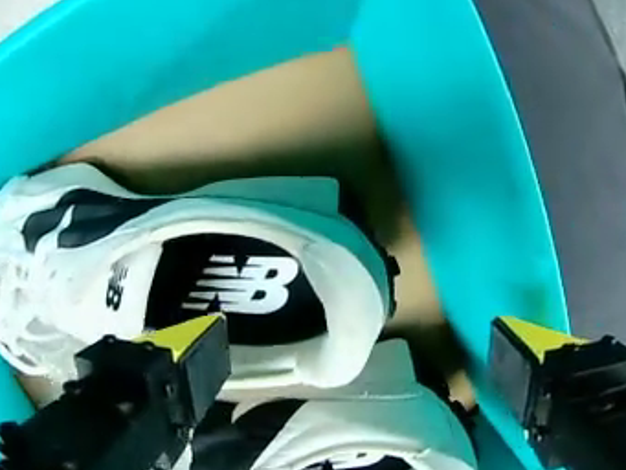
[request] The surface at (375, 105) — depth? I need it in m. Leave out the unit.
[reply] 0.208
[request] closest to cam between the surface at (74, 425) and the surface at (221, 274)?
[reply] surface at (74, 425)
[request] What's the range from the camera to the surface at (558, 384)? I need it in m. Leave out the unit.
[reply] 0.067
[request] From where the camera sits, does the surface at (525, 237) lie nearer than the surface at (325, 114)? Write 1 for yes and 0 for no.
[reply] 1
